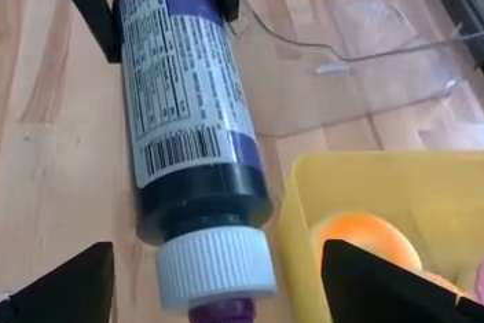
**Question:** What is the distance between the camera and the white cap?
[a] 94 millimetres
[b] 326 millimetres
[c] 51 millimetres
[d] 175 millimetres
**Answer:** a

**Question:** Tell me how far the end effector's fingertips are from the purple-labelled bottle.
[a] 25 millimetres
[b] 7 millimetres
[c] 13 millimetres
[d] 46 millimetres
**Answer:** a

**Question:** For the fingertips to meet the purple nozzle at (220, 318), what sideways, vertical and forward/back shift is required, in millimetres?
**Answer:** Left: 4 millimetres, down: 3 millimetres, back: 17 millimetres.

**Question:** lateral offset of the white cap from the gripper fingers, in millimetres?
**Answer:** Left: 5 millimetres.

